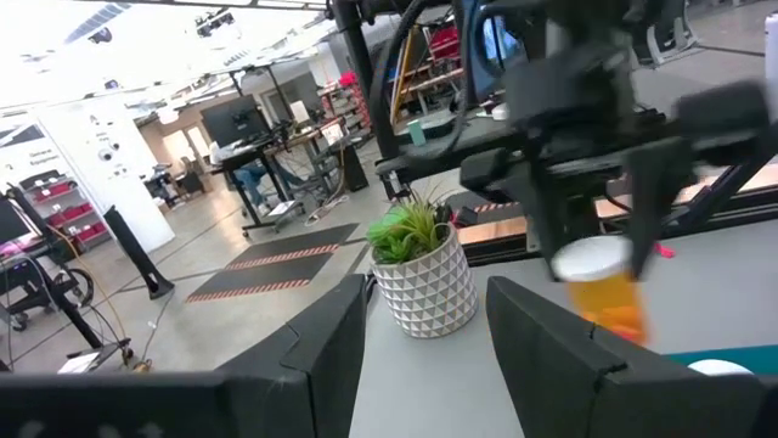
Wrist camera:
Question: Which of the two, the white cap at <592, 259> or the white patterned pot at <428, 286>, is closer to the fingers of the gripper? Use a full sentence.
Answer: The jaws are nearer to one of the white cap at <592, 259> and the white patterned pot at <428, 286>, namely the white cap.

